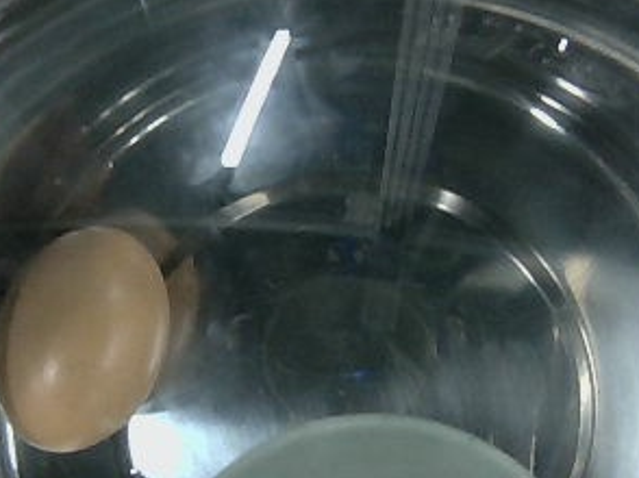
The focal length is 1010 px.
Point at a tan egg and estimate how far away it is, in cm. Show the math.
Position in the image: (85, 309)
Opposite edges: (44, 448), (116, 232)
Apparent size = √((116 − 44)² + (448 − 232)²) = 228 px
Real size ≈ 5.7 cm
Depth = focal length × real size / apparent size = 1010 × 5.7 / 228 = 25.2 cm
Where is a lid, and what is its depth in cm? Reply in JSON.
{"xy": [464, 164], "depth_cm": 27.0}
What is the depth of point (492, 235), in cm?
27.5
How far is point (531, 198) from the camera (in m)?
0.269
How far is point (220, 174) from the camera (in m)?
0.273
